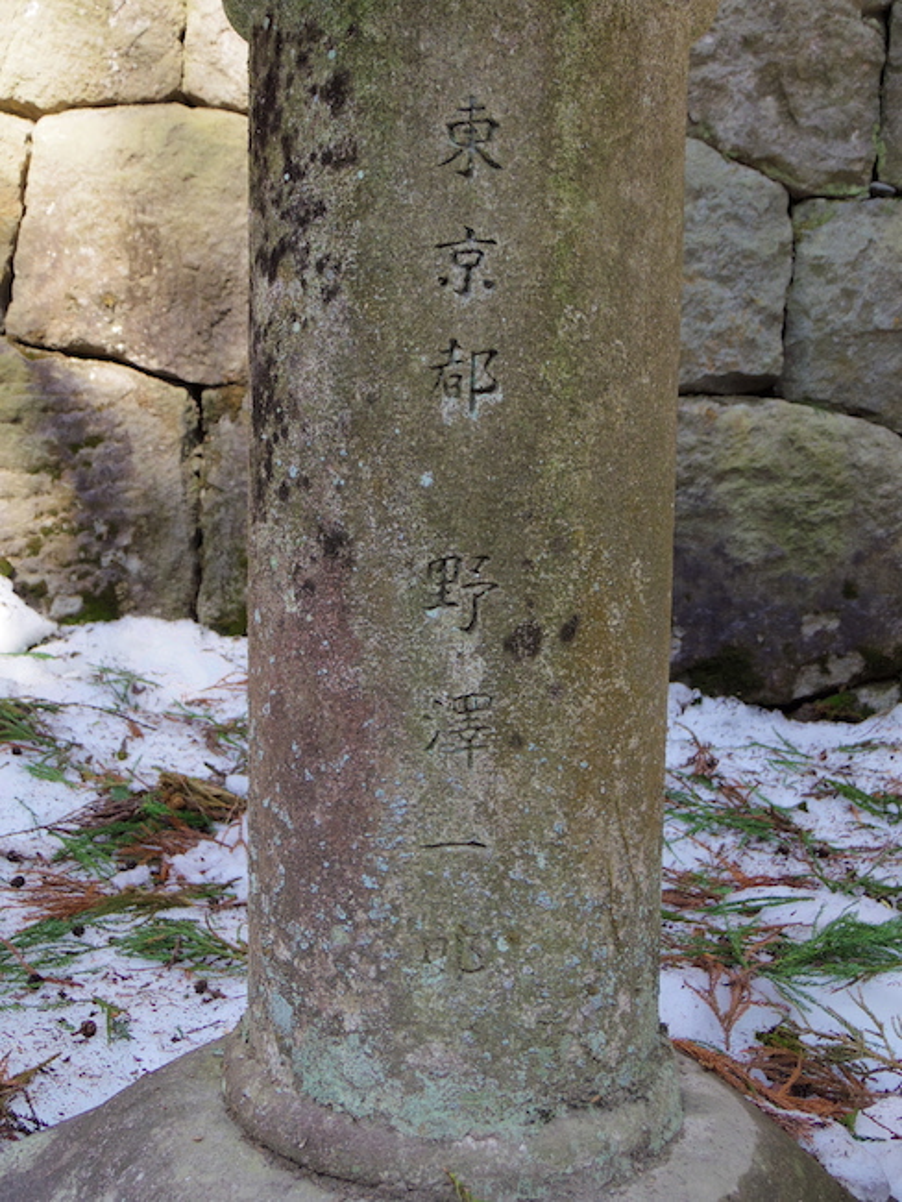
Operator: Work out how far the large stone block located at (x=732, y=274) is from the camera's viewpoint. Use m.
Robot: about 2.86 m
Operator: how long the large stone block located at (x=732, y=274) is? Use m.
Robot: about 0.38 m
